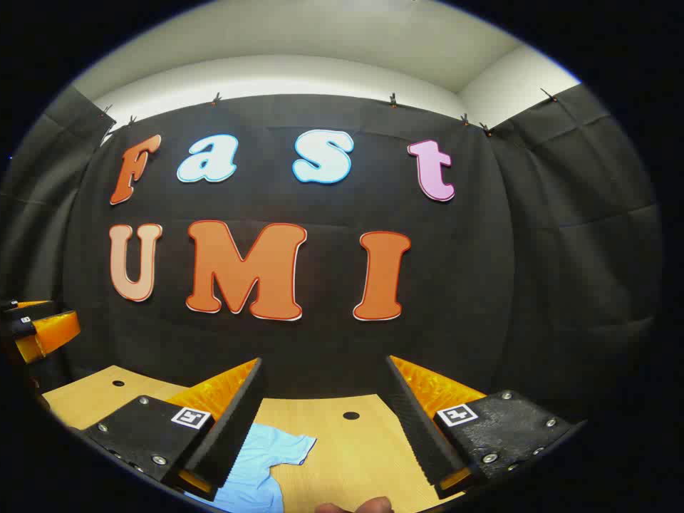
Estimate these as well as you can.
Query: camera to the spot at [360, 139] distance pls
Report lengths in inches.
Result: That's 28.3in.
Query: Compared to the spot at [169, 229], how much farther from the lens is the spot at [415, 161] in inches?
Result: It's 6.8in farther away.
Query: How far is the spot at [185, 336] from me, looking through this camera in inches?
Result: Roughly 21.9in from the viewpoint.
Query: Seen from the camera, which is farther off, the spot at [469, 330] or the spot at [197, 351]?
Result: The spot at [469, 330] is the more distant one.
Query: Depth to the spot at [213, 286], please. Report lengths in inches.
Result: The spot at [213, 286] sits about 22.9in away.
